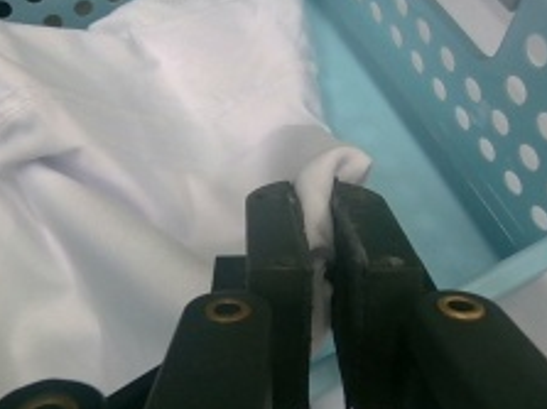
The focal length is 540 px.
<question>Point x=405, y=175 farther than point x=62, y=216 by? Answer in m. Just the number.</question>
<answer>0.043</answer>
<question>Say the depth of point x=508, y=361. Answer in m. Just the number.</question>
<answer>0.063</answer>
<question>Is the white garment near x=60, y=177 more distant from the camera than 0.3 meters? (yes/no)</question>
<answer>no</answer>
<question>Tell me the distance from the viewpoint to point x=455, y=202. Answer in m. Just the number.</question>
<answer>0.203</answer>
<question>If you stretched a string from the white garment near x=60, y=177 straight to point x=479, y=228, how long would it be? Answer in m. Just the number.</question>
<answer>0.147</answer>
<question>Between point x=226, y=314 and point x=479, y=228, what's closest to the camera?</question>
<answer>point x=226, y=314</answer>
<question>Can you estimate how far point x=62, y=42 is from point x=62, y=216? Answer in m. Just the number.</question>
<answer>0.081</answer>
